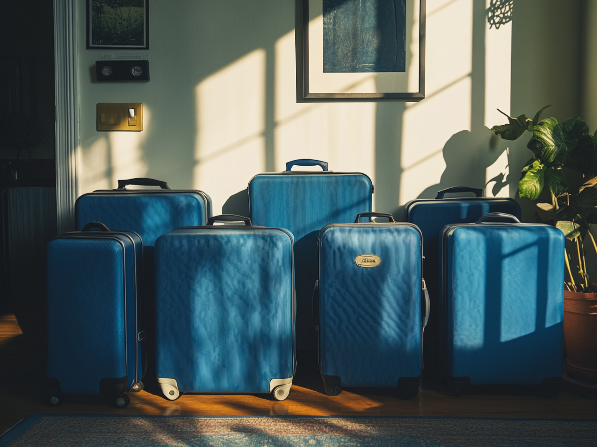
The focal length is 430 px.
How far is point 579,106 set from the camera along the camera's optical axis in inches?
78.8

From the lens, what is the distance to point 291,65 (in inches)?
79.0

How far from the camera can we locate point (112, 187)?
6.76 ft

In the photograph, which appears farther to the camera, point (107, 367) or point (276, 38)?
point (276, 38)

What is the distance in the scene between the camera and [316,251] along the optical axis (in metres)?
1.83

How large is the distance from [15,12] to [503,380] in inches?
233

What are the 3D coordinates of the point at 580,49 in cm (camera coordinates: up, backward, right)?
(81, -199, 131)

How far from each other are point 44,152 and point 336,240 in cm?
467

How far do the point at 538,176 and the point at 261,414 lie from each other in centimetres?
132

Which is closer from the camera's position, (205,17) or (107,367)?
(107,367)

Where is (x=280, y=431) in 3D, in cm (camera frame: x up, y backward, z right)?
(-62, -128, -5)

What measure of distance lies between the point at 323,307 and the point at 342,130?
0.91m

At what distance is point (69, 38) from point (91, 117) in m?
0.37

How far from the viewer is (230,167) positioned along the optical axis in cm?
203

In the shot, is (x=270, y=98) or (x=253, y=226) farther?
(x=270, y=98)

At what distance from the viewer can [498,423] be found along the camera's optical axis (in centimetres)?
131

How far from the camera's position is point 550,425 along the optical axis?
1.30m

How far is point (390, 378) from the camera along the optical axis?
1.46 m

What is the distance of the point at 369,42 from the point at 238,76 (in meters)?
0.63

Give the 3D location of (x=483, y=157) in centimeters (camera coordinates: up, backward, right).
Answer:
(31, -202, 87)

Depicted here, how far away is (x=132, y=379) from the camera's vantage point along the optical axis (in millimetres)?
1495
